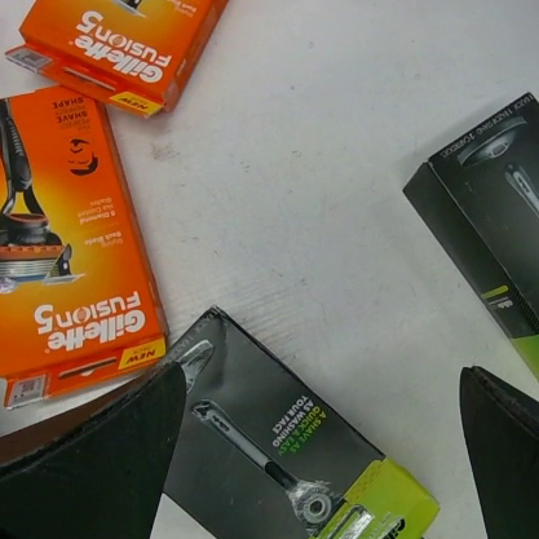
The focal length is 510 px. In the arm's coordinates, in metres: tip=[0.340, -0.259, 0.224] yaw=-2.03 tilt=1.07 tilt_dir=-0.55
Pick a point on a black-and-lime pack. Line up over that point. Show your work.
Black-and-lime pack: at (299, 477)
Where the gripper would land: (292, 388)
Error right in the image ≈ 0.005 m
Error up in the image ≈ -0.051 m
Image right, in the arm's axes = (cos(yaw), sin(yaw)) = (cos(-2.03), sin(-2.03)) = (-0.443, -0.896)
Image up, in the arm's axes = (-sin(yaw), cos(yaw)) = (0.896, -0.443)
Move = error right × image right + error up × image up = 0.005 × (-0.443, -0.896) + (-0.051) × (0.896, -0.443) = (-0.048, 0.018) m
Target = tip + move = (0.340, -0.259) + (-0.048, 0.018) = (0.292, -0.241) m
Length of the move = √((-0.048)² + 0.018²) = 0.051 m
Lined up to begin with (within 0.02 m)? 0.051 ≥ 0.02, so no
